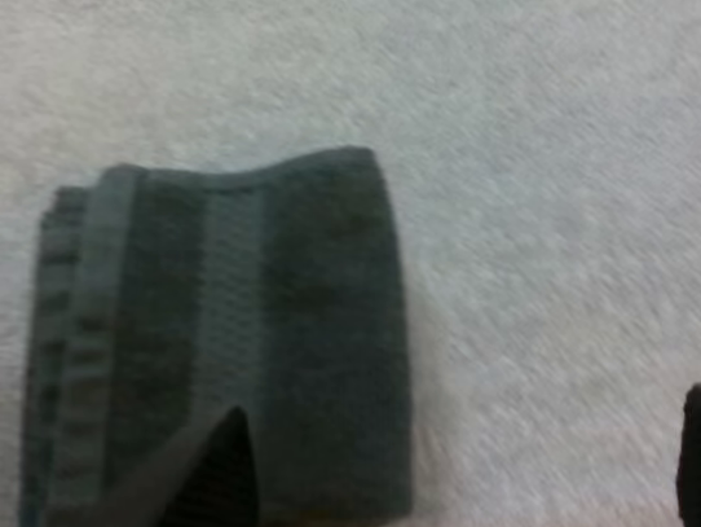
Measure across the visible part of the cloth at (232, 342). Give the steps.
Physical size ≈ 14.2 cm
Edges: (33, 349), (405, 336)
Apparent size = sqrt((405 - 33)^2 + (349 - 336)^2) = 372 px
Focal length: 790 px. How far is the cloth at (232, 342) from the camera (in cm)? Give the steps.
Depth = focal length * physical size / apparent size = 790 * 14.2 / 372 = 30.2 cm
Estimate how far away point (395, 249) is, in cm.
31.7
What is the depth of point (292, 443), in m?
0.295
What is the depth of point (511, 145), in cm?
37.5
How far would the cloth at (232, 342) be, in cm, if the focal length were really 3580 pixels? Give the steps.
Depth = focal length * physical size / apparent size = 3580 * 14.2 / 372 = 136.7 cm
